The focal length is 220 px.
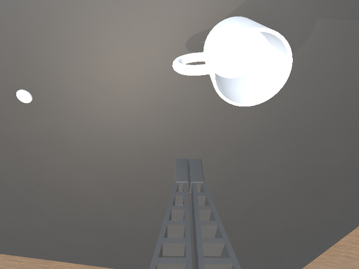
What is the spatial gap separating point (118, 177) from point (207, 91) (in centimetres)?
21.8

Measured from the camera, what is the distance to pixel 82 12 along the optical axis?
237mm

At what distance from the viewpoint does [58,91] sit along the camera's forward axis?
28.9 centimetres

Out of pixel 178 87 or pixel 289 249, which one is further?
pixel 289 249

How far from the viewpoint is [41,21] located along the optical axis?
242mm

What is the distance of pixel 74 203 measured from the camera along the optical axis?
0.420m

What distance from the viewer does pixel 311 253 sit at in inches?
21.13

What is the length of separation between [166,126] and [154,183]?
12.3 centimetres

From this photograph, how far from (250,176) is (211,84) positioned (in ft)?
0.627

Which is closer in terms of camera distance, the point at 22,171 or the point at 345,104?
the point at 345,104

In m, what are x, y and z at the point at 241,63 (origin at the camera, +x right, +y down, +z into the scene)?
(0.076, -0.087, 0.266)

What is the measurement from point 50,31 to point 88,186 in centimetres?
25.9

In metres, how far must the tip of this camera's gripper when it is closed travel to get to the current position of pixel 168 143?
0.199

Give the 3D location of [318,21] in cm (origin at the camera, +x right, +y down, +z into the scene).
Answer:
(15.7, -12.8, 24.4)

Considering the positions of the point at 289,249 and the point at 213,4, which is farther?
the point at 289,249

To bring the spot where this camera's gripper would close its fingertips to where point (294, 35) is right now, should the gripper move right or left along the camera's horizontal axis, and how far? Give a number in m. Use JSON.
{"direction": "right", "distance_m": 0.128}

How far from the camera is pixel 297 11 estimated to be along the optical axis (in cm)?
23.8

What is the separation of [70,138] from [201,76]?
0.716 feet

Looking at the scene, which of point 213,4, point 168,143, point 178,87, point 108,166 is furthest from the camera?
point 108,166

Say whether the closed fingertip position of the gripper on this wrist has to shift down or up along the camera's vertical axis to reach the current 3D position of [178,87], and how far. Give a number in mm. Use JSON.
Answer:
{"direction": "up", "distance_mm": 81}

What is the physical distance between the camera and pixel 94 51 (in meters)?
0.260

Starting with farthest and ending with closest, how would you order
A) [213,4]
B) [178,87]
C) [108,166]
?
[108,166] → [178,87] → [213,4]

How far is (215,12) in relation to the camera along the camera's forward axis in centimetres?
23.8

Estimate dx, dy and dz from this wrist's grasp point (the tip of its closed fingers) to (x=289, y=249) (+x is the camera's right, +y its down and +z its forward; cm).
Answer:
(26.2, 26.0, 38.3)

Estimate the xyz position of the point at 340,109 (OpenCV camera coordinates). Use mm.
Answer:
(229, -36, 308)

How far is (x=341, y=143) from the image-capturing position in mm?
343

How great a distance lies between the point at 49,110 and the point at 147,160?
0.528 feet
